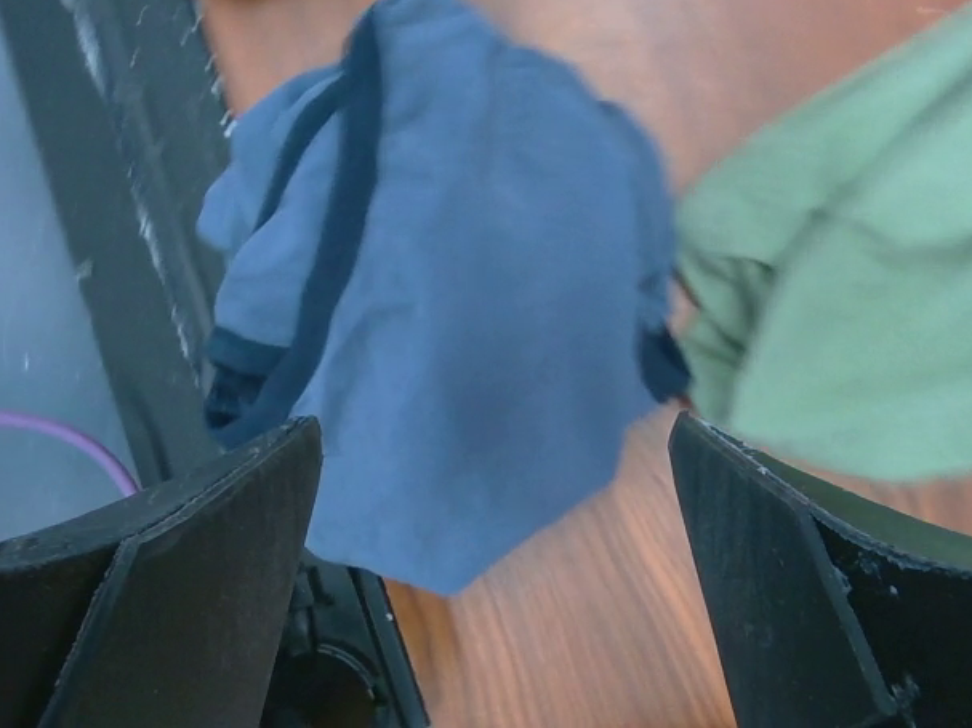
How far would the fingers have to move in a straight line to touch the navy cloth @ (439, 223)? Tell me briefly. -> Looks like 9.5 cm.
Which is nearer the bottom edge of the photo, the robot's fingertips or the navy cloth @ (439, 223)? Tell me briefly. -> The robot's fingertips are closer to the bottom edge than the navy cloth @ (439, 223).
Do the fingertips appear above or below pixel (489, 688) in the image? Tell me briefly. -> In the image, the fingertips are above pixel (489, 688).
